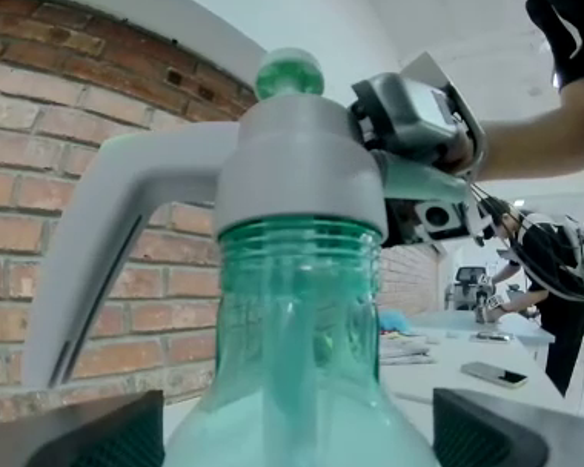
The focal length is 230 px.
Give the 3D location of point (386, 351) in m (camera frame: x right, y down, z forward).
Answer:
(0.269, 0.325, 0.565)

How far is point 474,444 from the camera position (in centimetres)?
4.9

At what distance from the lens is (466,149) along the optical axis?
5.14 inches

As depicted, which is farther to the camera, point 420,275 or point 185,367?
point 420,275

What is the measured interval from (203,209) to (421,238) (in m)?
0.389

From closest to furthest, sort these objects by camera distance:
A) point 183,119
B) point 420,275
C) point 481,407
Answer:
point 481,407
point 183,119
point 420,275

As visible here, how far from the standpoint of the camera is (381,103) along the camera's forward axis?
76mm

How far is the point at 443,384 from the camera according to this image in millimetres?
354

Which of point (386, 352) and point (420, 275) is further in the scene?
point (420, 275)

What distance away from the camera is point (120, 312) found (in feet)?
0.980

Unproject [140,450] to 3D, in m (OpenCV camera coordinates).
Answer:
(-0.065, 0.085, 0.060)

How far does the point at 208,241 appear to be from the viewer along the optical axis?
17.35 inches

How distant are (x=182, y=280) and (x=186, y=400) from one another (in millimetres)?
221

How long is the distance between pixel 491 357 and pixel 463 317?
1.119 meters

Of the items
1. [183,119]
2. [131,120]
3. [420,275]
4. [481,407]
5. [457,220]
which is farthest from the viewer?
[420,275]

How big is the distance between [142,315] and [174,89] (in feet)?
1.428

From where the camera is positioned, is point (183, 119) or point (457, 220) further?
point (183, 119)

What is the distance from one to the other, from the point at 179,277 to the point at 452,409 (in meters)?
0.415

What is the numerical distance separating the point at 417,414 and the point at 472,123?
40.7cm

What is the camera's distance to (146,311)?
0.329m

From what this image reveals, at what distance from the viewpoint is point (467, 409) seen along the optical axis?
61 mm

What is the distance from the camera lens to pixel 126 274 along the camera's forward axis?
1.049 feet

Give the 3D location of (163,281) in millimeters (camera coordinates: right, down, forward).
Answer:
(-218, 75, 361)
